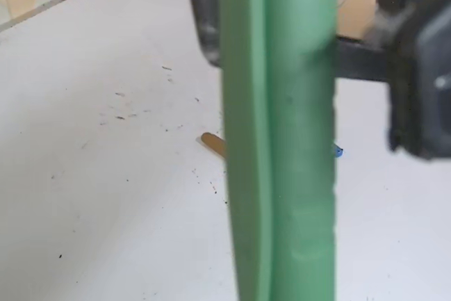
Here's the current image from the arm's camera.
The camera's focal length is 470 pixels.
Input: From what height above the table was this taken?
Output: 40.0 cm
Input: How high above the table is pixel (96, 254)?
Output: 0.0 cm
